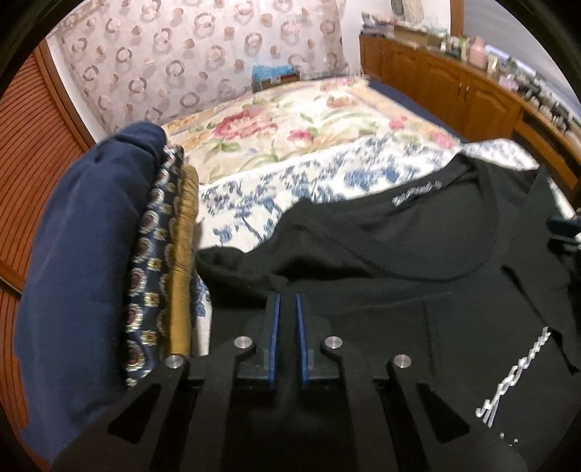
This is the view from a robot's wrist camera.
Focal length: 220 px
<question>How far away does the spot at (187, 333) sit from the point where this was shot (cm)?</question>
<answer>Close to 11.4 cm.</answer>
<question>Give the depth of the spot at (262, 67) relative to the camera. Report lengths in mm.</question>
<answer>1387 mm or so.</answer>
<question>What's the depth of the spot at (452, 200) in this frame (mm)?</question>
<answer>Its depth is about 159 mm.</answer>
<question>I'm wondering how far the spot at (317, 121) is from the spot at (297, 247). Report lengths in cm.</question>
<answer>About 79.4 cm, straight-line.</answer>
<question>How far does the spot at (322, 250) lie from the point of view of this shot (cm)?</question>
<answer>Approximately 13.9 cm.</answer>
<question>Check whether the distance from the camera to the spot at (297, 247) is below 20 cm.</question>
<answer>Yep.</answer>
